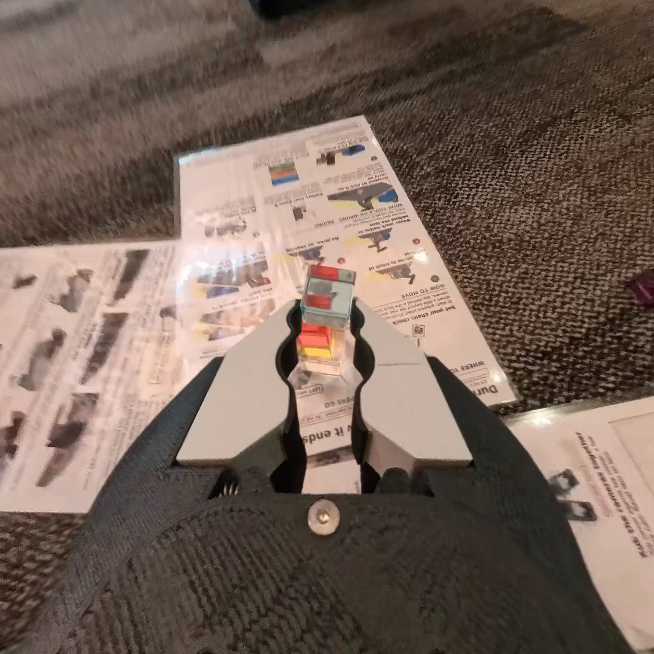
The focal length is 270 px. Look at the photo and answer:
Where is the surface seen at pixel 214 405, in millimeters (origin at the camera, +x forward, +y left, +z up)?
(77, 32, -22)

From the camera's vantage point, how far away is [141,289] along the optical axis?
31.2 centimetres

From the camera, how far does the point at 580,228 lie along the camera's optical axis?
302 millimetres

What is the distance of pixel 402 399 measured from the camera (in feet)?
0.259

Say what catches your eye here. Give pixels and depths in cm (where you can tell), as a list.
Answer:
- laminated instruction sheet (389, 212): 33.2 cm
- clear pale-blue cube (328, 295)
- purple cube (642, 290): 26.0 cm
- yellow cube (315, 352): 20.9 cm

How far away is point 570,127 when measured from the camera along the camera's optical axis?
370mm

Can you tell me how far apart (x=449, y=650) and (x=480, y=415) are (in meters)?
0.049

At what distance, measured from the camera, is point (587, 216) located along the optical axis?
30.8cm

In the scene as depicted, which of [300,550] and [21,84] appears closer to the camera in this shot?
[300,550]

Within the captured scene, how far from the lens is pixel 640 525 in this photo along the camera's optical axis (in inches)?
7.62

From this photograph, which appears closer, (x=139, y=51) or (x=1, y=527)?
(x=1, y=527)

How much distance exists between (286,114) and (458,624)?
0.549 meters

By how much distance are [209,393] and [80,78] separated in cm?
80.3

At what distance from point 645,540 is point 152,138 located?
70.8cm

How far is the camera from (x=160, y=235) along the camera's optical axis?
1.131ft

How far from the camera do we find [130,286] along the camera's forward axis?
0.314 meters

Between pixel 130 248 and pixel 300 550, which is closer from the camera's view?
pixel 300 550

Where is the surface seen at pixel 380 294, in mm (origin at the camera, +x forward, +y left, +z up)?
(287, -56, 34)
